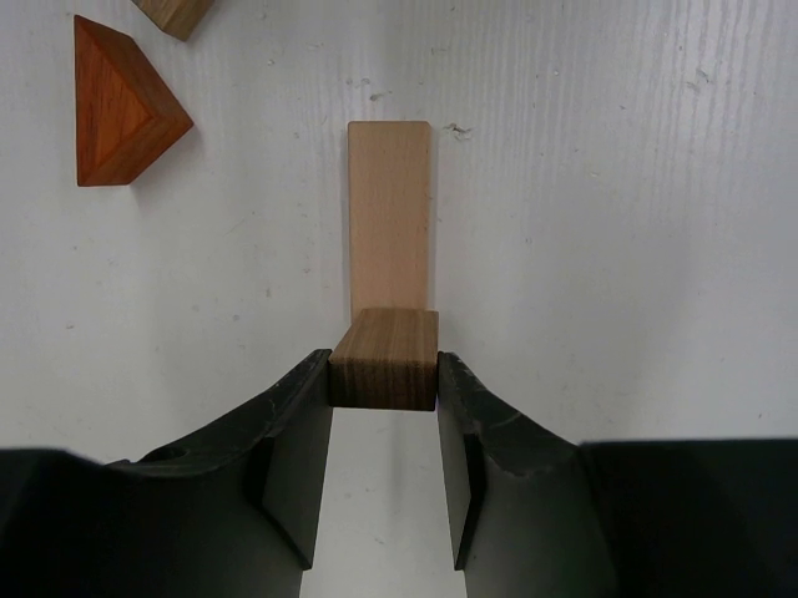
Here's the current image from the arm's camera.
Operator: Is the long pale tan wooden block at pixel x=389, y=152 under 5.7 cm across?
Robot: Yep.
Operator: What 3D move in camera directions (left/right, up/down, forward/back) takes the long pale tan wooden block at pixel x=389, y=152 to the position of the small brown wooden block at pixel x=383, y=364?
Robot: 0.1 cm to the left, then 7.2 cm down, then 4.1 cm back.
